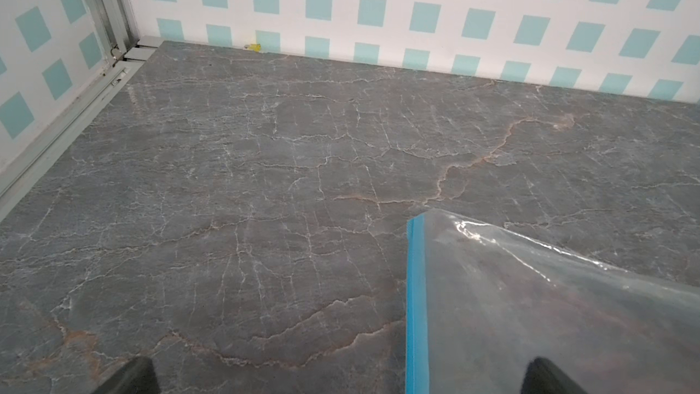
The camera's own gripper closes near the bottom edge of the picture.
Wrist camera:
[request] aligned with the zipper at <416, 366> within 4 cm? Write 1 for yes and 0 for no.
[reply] 0
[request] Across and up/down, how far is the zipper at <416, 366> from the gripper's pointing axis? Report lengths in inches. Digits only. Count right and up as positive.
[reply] [1.6, -3.1]
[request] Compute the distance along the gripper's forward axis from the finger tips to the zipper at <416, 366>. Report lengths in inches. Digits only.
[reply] 2.5
